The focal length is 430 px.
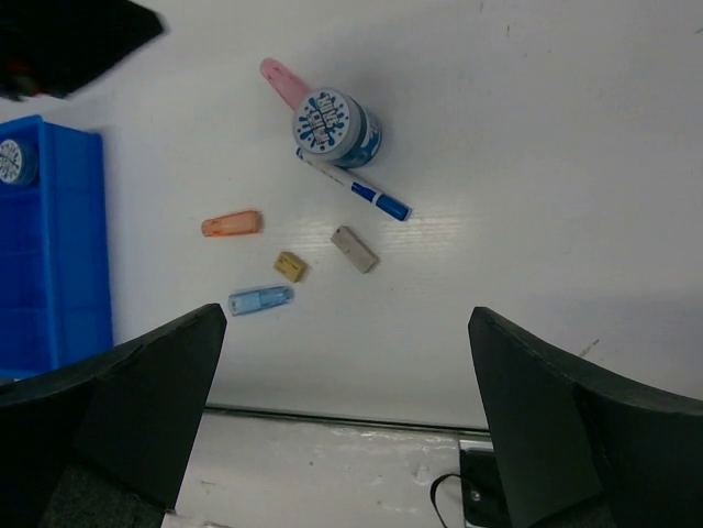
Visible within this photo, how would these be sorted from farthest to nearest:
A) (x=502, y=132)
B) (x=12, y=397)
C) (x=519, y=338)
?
(x=502, y=132)
(x=519, y=338)
(x=12, y=397)

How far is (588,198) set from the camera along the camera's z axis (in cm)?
36.8

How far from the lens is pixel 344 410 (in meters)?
0.473

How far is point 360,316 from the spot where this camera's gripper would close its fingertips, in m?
0.313

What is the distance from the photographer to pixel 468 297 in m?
0.413

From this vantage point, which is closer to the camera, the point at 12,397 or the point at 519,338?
the point at 12,397

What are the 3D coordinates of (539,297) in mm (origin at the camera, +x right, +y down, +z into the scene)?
(161, 33, 387)

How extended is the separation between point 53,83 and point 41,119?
40.2cm

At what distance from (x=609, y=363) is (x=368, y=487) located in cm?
27.3

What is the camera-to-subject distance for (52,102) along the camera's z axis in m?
0.659

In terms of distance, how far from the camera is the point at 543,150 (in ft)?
1.251

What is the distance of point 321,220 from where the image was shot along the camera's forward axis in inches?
18.69

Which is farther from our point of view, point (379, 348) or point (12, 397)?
point (379, 348)

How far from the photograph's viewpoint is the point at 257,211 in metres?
0.509

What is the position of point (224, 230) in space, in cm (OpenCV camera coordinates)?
(-16.4, -3.7, 51.8)

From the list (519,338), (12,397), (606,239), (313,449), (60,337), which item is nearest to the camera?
(12,397)

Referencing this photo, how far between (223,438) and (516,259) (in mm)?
412

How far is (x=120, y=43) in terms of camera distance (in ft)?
0.840

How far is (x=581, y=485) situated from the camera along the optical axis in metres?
0.074

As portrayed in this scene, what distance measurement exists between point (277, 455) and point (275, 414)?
0.158 ft

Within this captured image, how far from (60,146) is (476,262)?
1.793ft

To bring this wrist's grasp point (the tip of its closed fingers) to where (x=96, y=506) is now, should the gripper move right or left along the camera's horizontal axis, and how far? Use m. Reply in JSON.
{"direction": "left", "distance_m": 0.045}

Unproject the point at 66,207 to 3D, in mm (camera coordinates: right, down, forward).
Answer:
(-391, -71, 566)

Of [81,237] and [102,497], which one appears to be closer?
[102,497]

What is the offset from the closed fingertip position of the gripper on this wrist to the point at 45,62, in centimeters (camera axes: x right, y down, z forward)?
(-16.1, -12.4, 7.7)

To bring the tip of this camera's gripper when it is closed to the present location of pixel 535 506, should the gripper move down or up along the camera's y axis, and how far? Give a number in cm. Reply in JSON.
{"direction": "down", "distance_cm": 3.5}

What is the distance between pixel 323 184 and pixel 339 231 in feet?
0.187
